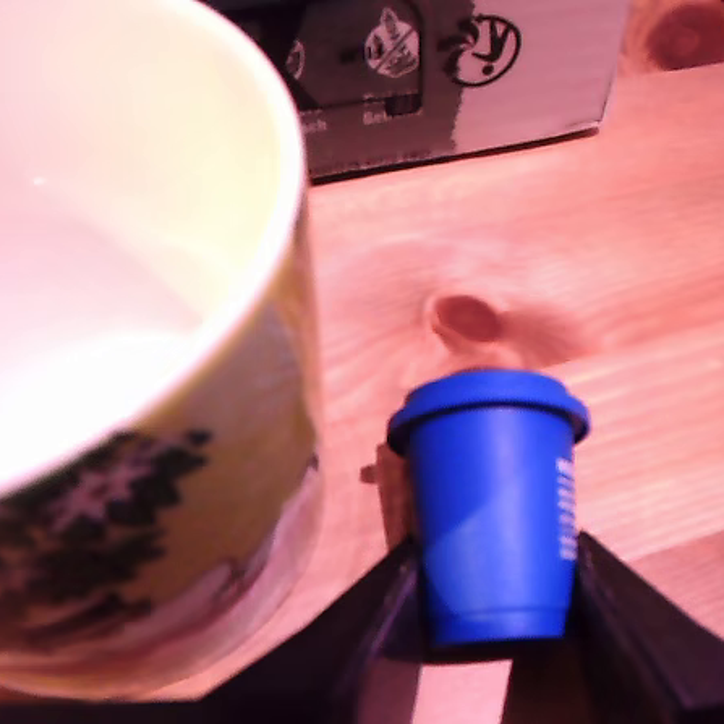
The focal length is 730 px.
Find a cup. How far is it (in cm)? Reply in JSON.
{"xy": [485, 438], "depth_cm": 11.2}
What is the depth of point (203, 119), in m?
0.098
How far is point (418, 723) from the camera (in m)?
0.122
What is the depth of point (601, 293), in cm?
17.7
